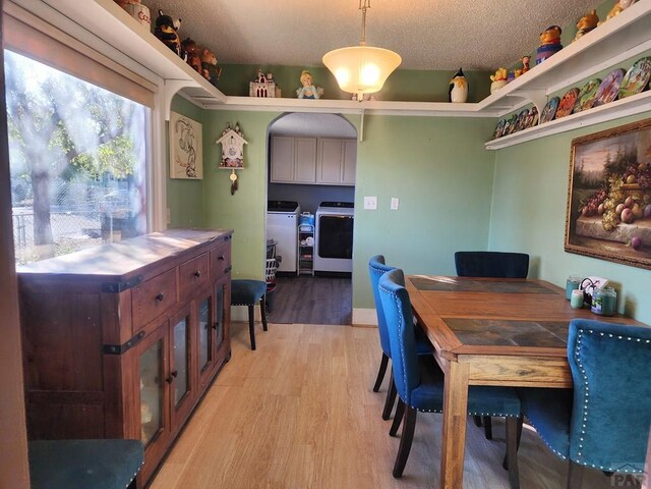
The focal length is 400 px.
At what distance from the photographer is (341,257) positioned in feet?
18.7

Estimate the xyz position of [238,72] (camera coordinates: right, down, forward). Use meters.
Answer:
(-0.76, -1.50, 3.49)

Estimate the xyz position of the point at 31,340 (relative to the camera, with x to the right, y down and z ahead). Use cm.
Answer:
(-98, 32, 133)

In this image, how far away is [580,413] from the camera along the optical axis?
52.6 inches

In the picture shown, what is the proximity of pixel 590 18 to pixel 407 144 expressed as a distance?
171cm

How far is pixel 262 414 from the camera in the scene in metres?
2.24

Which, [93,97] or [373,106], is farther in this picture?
[373,106]

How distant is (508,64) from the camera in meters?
3.26

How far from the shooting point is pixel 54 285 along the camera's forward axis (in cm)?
129

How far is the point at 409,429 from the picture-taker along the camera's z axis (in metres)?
1.75

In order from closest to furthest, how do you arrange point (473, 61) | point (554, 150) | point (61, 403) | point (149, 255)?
1. point (61, 403)
2. point (149, 255)
3. point (554, 150)
4. point (473, 61)

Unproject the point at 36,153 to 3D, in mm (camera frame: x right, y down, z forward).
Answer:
(-1166, -367, 1609)

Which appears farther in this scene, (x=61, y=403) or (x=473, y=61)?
(x=473, y=61)

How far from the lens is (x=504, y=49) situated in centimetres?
294

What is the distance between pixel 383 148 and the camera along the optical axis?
3543 millimetres

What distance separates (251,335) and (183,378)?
3.55ft

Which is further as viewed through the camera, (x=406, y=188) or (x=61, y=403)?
(x=406, y=188)

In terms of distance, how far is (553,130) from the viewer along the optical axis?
2.46 meters

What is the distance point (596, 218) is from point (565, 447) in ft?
3.88

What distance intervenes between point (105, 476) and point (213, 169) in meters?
2.82

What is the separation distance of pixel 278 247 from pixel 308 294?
3.83 feet

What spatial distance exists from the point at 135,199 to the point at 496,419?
2.53m

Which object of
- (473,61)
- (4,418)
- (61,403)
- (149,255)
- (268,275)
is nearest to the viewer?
(4,418)
